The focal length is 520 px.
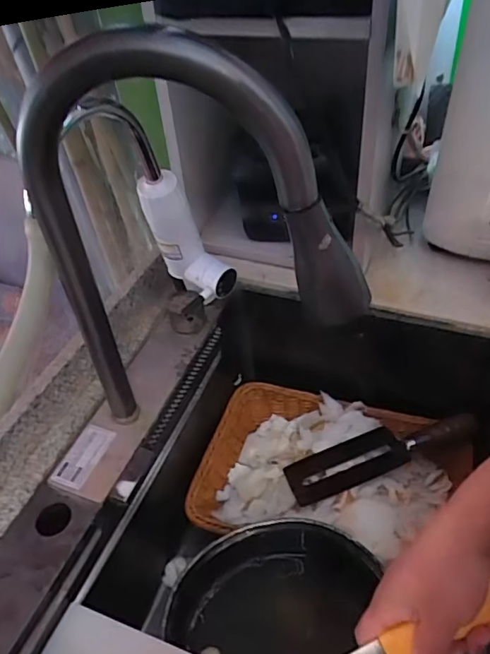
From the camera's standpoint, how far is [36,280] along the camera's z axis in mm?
423

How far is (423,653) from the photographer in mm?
355

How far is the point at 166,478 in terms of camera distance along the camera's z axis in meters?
0.822

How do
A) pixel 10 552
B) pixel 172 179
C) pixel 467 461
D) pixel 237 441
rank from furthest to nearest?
pixel 237 441, pixel 467 461, pixel 172 179, pixel 10 552

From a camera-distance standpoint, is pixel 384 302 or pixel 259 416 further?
pixel 259 416

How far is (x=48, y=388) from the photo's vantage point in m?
0.572

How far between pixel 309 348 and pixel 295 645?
0.419 metres

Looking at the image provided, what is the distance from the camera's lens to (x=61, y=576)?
0.472 metres

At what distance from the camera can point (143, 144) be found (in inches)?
20.04

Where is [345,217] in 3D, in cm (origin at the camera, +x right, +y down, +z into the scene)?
(12.8, -13.9, 65.9)

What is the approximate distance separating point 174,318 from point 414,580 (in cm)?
42.0

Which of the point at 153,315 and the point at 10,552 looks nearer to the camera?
the point at 10,552

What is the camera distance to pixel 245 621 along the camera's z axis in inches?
23.26

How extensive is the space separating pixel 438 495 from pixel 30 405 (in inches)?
20.73

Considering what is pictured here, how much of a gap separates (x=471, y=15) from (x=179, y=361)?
479 mm

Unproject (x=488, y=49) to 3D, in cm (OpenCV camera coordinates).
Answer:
(26.1, -29.7, 55.4)

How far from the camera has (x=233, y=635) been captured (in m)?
0.583

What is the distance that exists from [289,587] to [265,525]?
0.094m

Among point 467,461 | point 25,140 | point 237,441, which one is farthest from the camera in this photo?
point 237,441

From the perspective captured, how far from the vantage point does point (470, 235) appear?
0.688 m

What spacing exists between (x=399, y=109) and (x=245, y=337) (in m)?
0.386

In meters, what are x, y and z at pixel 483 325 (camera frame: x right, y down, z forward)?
(0.293, -0.001, 0.636)

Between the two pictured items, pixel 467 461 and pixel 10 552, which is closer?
pixel 10 552
